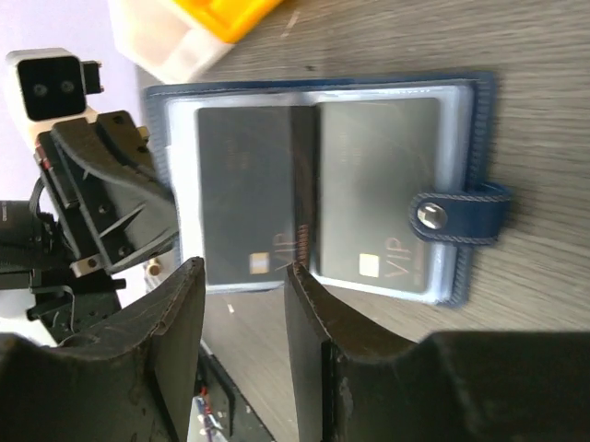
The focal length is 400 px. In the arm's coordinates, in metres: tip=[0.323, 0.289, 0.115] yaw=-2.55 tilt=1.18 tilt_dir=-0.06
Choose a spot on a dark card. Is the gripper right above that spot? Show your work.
Dark card: at (378, 133)
Where the gripper would land: (396, 237)
Gap right in the image ≈ -0.011 m
Gap up in the image ≈ 0.047 m
Image right, in the arm's axes = (cos(yaw), sin(yaw)) = (cos(-2.55), sin(-2.55)) = (-0.830, -0.558)
Image up, in the arm's axes = (-sin(yaw), cos(yaw)) = (0.558, -0.830)
Move = gap right · image right + gap up · image up = -0.011 · (-0.830, -0.558) + 0.047 · (0.558, -0.830) = (0.035, -0.033) m
New position = tip + move = (0.323, 0.289) + (0.035, -0.033) = (0.358, 0.256) m
Distance to move = √(0.035² + (-0.033)²) = 0.048 m
Lined up (within 0.02 m)? 0.048 ≥ 0.02, so no
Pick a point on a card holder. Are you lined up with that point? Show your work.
Card holder: at (397, 206)
Where the gripper would land: (396, 237)
Gap right in the image ≈ -0.001 m
Gap up in the image ≈ 0.015 m
Image right, in the arm's axes = (cos(yaw), sin(yaw)) = (cos(-2.55), sin(-2.55)) = (-0.830, -0.558)
Image up, in the arm's axes = (-sin(yaw), cos(yaw)) = (0.558, -0.830)
Move = gap right · image right + gap up · image up = -0.001 · (-0.830, -0.558) + 0.015 · (0.558, -0.830) = (0.009, -0.012) m
New position = tip + move = (0.323, 0.289) + (0.009, -0.012) = (0.332, 0.277) m
Distance to move = √(0.009² + (-0.012)²) = 0.015 m
Lined up (within 0.02 m)? 0.015 < 0.02, so yes
